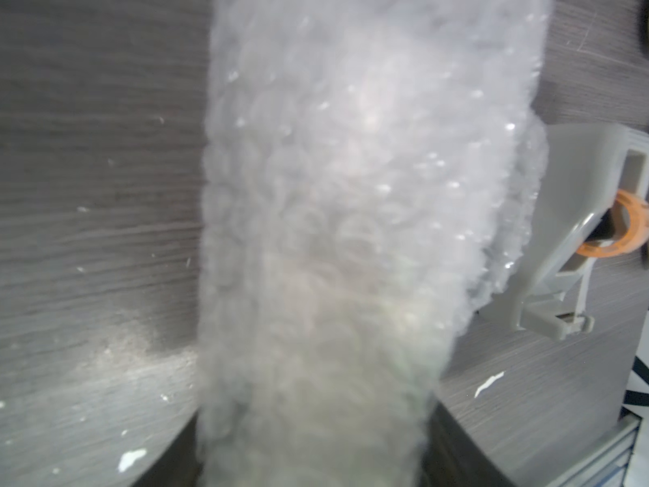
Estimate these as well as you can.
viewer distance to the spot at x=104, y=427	4.0in
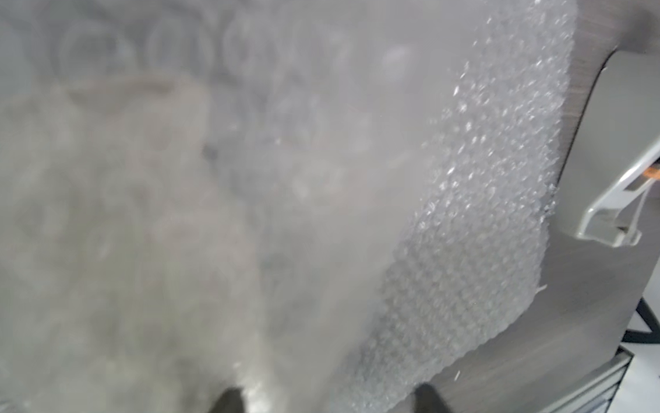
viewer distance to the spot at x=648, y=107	9.0in
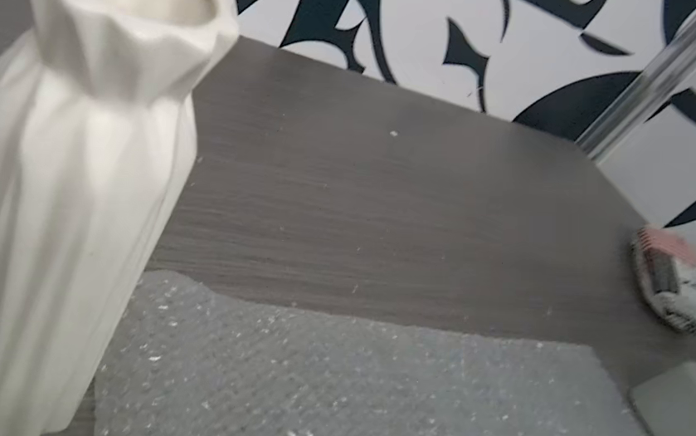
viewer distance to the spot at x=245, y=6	23.0in
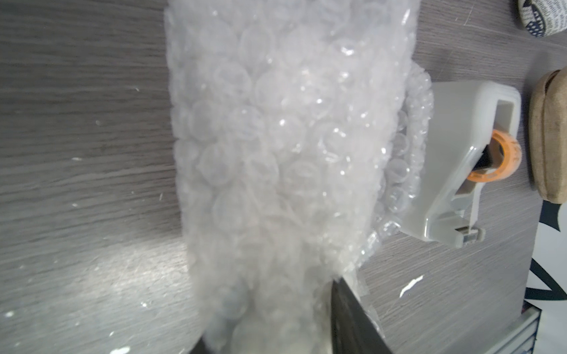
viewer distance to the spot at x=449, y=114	5.6in
